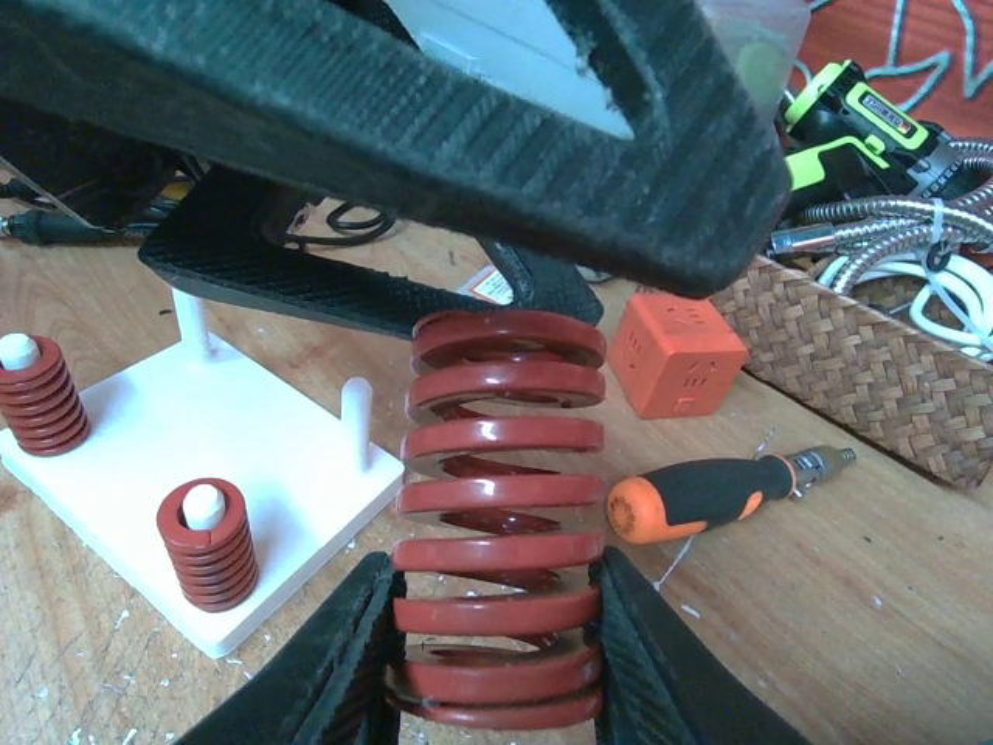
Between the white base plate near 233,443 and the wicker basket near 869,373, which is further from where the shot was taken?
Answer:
The wicker basket is further.
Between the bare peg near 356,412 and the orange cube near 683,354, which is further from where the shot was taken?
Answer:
The orange cube is further.
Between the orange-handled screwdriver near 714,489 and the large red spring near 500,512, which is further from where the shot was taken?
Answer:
The orange-handled screwdriver is further.
